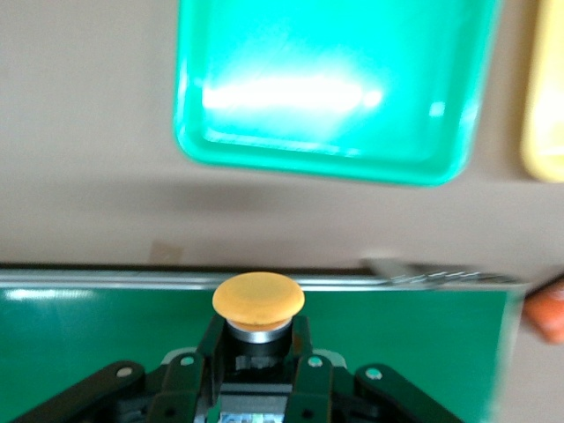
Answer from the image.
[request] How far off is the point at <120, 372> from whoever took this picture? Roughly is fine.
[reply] ~4 inches
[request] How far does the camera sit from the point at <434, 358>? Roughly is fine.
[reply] ~11 inches
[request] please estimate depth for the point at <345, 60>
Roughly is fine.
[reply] ~12 inches
